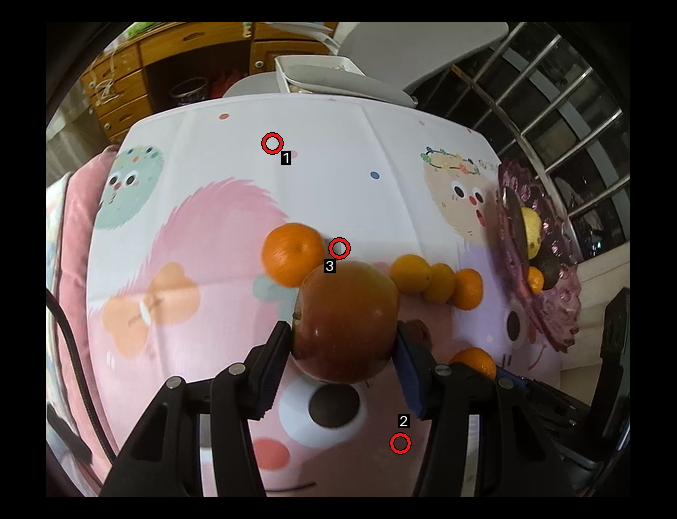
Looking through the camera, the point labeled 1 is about 20.4 centimetres away.
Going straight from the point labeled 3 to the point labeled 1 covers 13.7 centimetres.
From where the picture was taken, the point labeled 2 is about 15.1 centimetres away.
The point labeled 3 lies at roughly 18.8 centimetres from the camera.
